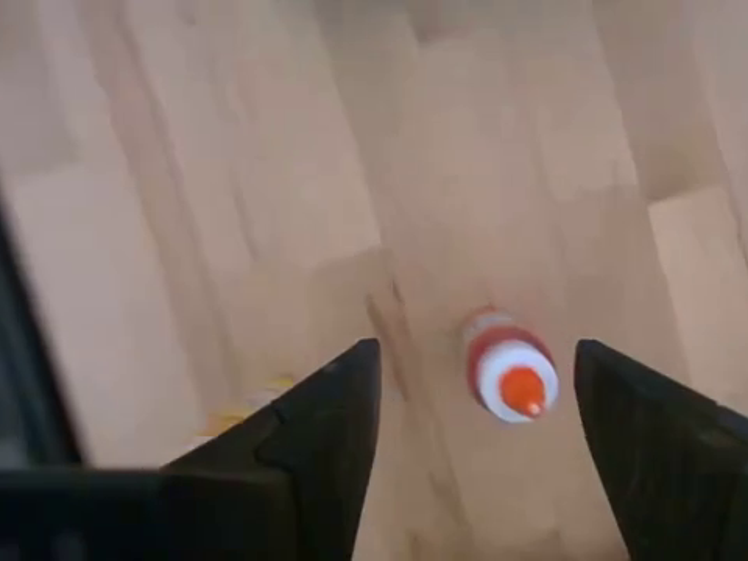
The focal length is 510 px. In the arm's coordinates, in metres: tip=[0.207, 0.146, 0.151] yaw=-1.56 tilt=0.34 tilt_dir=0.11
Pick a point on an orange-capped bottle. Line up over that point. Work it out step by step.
Orange-capped bottle: pixel (510, 360)
Going straight down, the gripper lands at: (473, 308)
Error right in the picture ≈ 0.011 m
Error up in the picture ≈ -0.011 m
Picture right, in the arm's axes = (cos(yaw), sin(yaw)) = (cos(-1.56), sin(-1.56)) = (0.011, -1.000)
Picture up, in the arm's axes = (-sin(yaw), cos(yaw)) = (1.000, 0.011)
Move = error right × picture right + error up × picture up = 0.011 × (0.011, -1.000) + (-0.011) × (1.000, 0.011) = (-0.011, -0.011) m
New position = tip + move = (0.207, 0.146) + (-0.011, -0.011) = (0.196, 0.135) m
Distance to move = √((-0.011)² + (-0.011)²) = 0.016 m
Lined up before moving (within 0.02 m)? 0.016 < 0.02, so yes
